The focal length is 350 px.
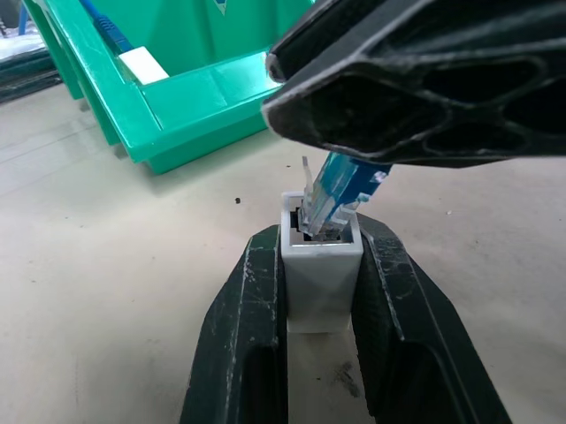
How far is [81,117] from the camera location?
0.23 m

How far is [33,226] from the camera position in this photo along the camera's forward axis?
0.484ft

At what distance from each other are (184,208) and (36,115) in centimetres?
17.1

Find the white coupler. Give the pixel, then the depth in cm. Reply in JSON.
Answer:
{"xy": [320, 258], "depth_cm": 7.4}

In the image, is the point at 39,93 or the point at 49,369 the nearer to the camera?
the point at 49,369

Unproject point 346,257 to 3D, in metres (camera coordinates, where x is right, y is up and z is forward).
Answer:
(0.013, -0.009, 0.074)

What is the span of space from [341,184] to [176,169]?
124 mm

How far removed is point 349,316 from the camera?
8.7cm

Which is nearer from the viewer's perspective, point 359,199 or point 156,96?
point 359,199

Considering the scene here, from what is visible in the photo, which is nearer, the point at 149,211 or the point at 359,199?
the point at 359,199

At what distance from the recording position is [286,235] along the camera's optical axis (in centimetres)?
7.8

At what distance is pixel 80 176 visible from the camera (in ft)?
0.57

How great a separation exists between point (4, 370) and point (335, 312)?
9.7 centimetres

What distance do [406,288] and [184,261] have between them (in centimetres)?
8.4

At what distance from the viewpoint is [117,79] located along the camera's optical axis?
5.70 inches

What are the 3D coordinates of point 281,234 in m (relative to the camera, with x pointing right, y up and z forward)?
(0.000, -0.005, 0.078)

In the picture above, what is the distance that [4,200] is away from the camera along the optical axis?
0.542 feet

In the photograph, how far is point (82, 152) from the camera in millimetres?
193
